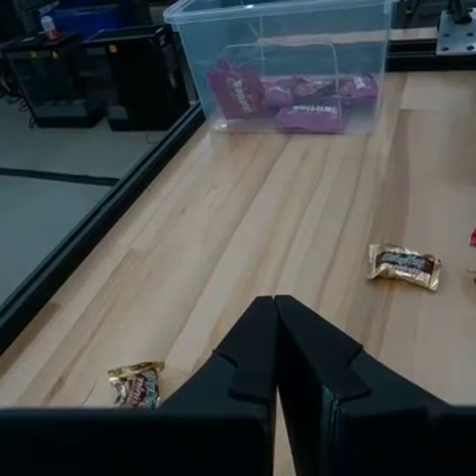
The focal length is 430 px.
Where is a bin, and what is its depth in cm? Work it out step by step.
Position in the image: (284, 54)
Edge pixels: (189, 66), (384, 66)
Size in the image = 384 - 189 = 195 px
Real size ≈ 21.8 cm
Distance from the camera = focal length * real size / size in the image = 430 * 21.8 / 195 = 48.1 cm
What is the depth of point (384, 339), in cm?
28.7
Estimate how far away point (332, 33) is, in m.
0.425
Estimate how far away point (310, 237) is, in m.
0.375
